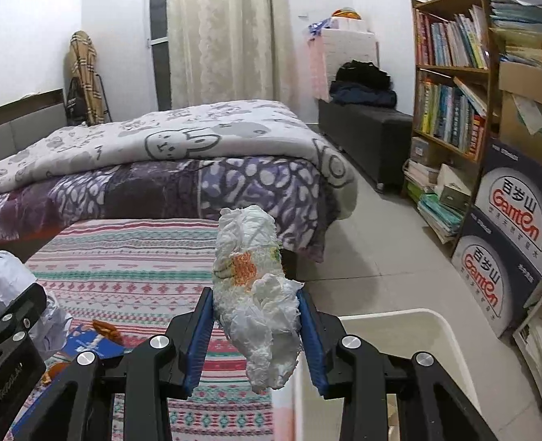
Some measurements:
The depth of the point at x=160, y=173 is 22 in.
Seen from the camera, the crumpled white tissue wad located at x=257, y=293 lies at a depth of 4 in.
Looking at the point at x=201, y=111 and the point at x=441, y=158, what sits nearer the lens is the point at x=441, y=158.
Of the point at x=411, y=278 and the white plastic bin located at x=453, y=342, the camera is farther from the point at x=411, y=278.
